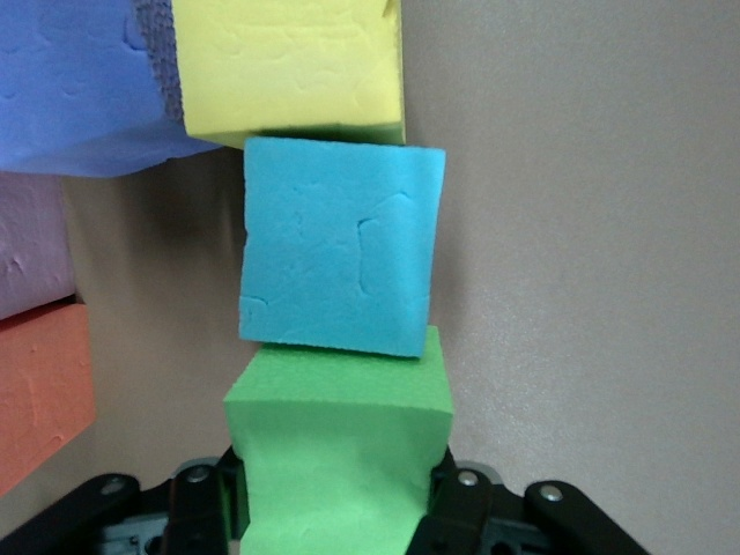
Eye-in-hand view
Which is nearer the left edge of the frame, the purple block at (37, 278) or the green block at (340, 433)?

the purple block

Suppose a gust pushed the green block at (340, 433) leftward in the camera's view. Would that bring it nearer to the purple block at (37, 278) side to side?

yes

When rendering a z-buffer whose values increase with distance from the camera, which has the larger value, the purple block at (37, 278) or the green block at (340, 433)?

the purple block

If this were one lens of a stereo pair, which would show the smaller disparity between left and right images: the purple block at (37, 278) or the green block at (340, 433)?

the purple block

